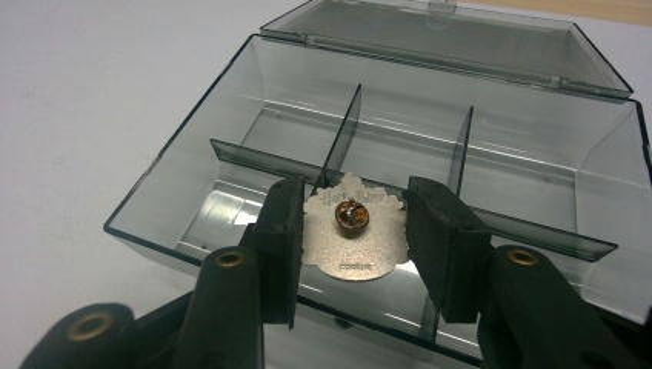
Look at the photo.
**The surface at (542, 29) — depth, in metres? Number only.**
0.233

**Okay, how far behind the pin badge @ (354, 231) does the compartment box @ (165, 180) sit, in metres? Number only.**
0.045

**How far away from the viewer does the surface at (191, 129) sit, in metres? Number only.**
0.149

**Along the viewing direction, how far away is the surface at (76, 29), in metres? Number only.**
0.274

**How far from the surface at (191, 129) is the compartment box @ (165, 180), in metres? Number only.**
0.025

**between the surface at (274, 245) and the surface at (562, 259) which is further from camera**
surface at (562, 259)

